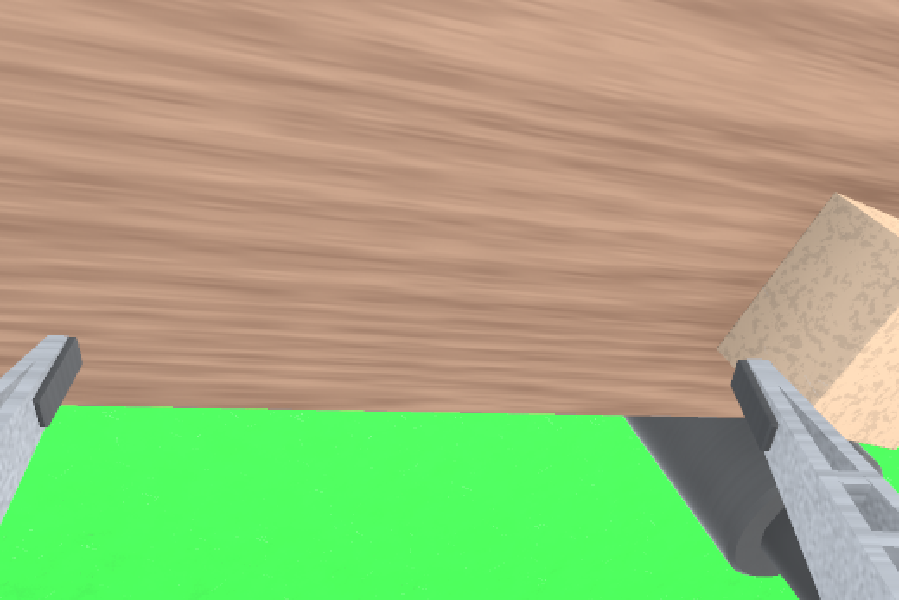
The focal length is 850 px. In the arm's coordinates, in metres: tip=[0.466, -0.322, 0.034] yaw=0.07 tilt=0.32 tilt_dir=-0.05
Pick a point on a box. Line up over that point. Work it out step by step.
Box: pixel (860, 322)
Where the gripper would land: (266, 60)
Error right in the picture ≈ 0.203 m
Error up in the picture ≈ -0.099 m
Picture right, in the arm's axes = (cos(yaw), sin(yaw)) = (cos(0.07), sin(0.07)) = (0.998, 0.070)
Picture up, in the arm's axes = (-sin(yaw), cos(yaw)) = (-0.070, 0.998)
Move = error right × picture right + error up × picture up = 0.203 × (0.998, 0.070) + (-0.099) × (-0.070, 0.998) = (0.210, -0.085) m
New position = tip + move = (0.466, -0.322) + (0.210, -0.085) = (0.676, -0.407) m
Distance to move = √(0.210² + (-0.085)²) = 0.227 m
Lined up already (within 0.02 m)? 0.227 ≥ 0.02, so no
